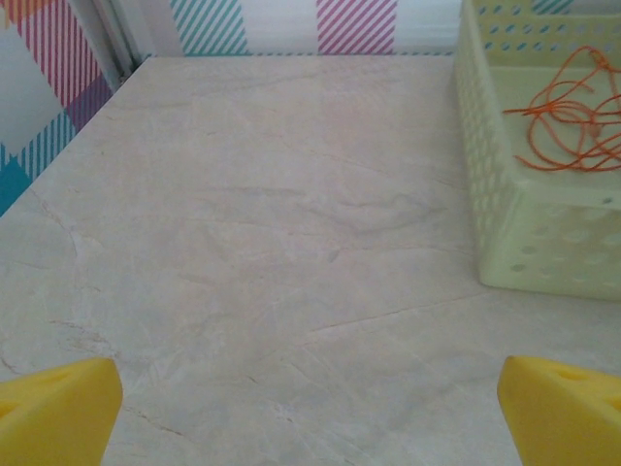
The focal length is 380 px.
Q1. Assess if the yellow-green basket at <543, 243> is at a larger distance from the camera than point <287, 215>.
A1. nope

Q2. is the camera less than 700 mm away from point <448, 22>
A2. yep

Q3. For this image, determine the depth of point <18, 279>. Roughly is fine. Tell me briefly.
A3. About 245 mm.

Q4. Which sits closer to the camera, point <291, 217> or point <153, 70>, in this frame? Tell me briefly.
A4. Pretty sure it's point <291, 217>.

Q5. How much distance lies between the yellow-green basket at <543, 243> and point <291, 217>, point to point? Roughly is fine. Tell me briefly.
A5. About 150 mm.

